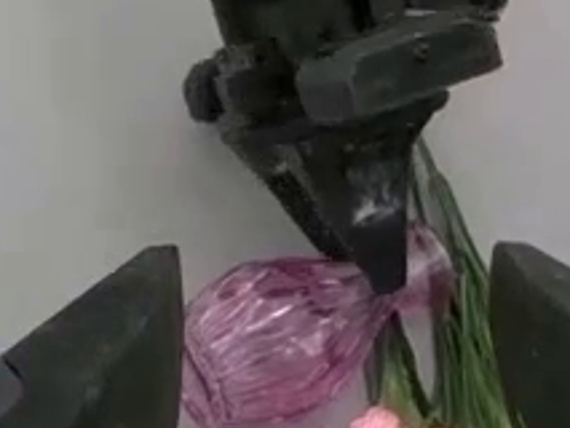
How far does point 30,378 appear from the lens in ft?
0.23

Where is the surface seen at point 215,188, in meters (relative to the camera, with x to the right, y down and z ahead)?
(-0.032, -0.012, 0.396)

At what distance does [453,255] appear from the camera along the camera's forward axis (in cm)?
37.9

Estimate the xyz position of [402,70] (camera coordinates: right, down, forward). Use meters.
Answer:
(0.034, -0.041, 0.246)

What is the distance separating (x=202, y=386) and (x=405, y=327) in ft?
0.29

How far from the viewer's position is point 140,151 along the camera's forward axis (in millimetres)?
407

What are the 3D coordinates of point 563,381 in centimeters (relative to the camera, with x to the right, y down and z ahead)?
(2.7, 1.6, 8.7)

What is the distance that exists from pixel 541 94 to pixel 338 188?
0.585 ft

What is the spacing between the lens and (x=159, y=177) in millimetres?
399

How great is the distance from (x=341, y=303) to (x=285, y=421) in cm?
4.9

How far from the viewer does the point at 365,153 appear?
0.30 meters

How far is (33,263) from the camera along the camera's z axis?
0.37 metres

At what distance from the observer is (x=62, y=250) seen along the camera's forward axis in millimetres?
378

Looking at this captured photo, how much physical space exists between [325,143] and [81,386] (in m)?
0.22

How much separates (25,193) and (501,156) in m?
0.22

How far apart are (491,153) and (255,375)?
0.17 m

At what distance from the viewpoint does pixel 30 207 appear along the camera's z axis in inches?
15.32

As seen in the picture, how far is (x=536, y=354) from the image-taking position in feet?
0.30
